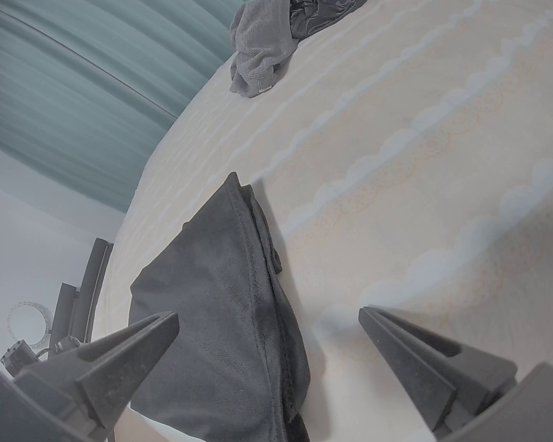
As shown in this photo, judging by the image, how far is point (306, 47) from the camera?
0.880 feet

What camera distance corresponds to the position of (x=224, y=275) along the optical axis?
0.523 feet

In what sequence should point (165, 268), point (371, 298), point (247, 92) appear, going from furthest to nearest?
point (247, 92), point (165, 268), point (371, 298)

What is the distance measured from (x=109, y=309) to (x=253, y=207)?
2.302 ft

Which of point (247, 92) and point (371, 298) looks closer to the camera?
point (371, 298)

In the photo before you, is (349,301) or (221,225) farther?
(221,225)

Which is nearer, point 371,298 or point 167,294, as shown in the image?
point 371,298

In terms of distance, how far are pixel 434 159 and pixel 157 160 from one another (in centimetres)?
104.9

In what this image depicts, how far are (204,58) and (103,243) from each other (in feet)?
7.46

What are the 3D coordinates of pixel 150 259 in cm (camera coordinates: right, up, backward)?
(-25.1, -7.9, -35.0)

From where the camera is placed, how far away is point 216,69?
45.50 inches

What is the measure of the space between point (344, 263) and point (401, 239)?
0.113 feet

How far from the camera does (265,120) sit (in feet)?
0.81

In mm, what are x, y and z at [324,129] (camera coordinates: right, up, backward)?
(44, 82, -167)

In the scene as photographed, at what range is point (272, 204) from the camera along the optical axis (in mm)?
175

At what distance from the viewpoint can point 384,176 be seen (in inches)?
4.53

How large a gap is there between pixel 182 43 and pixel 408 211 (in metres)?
1.62

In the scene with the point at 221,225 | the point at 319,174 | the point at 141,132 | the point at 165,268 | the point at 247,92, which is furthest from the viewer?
the point at 141,132

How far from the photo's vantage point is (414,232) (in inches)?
3.63

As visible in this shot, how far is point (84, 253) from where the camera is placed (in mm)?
1838

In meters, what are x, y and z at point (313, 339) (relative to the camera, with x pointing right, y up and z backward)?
(0.022, -0.068, -0.104)

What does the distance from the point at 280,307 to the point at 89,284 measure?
257.1cm

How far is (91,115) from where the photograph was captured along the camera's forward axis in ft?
3.76
